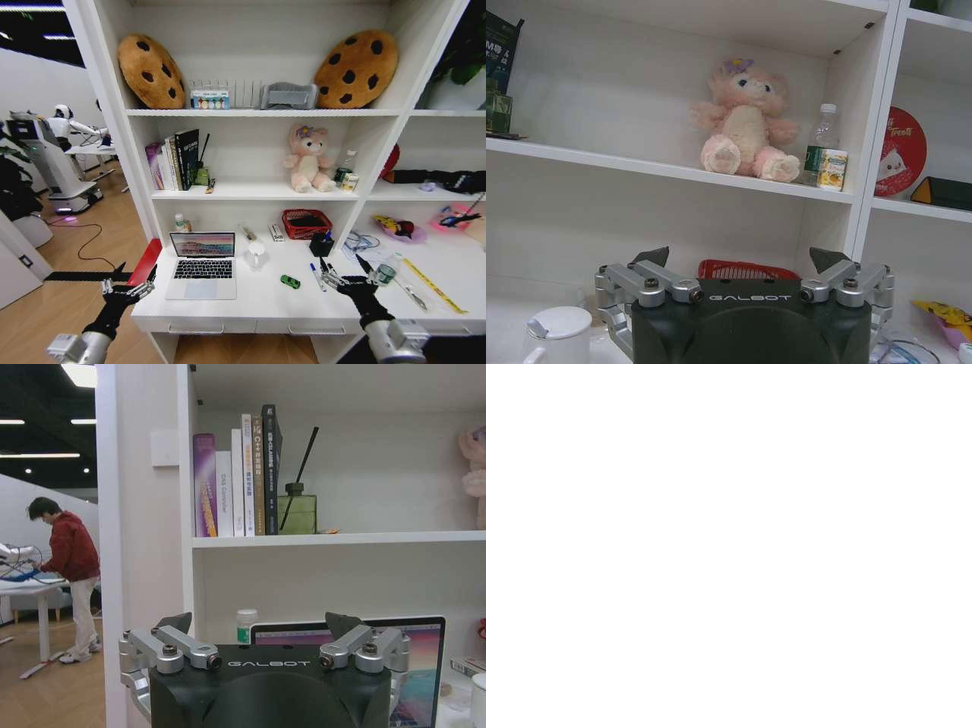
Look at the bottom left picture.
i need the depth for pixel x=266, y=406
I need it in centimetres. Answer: Roughly 58.2 cm
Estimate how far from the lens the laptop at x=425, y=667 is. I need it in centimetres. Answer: Roughly 46.3 cm
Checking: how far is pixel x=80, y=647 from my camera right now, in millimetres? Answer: Roughly 2749 mm
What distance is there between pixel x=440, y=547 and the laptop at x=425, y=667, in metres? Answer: Roughly 0.456 m
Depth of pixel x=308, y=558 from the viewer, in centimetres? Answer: Roughly 78.0 cm
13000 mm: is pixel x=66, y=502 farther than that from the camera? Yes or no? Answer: No
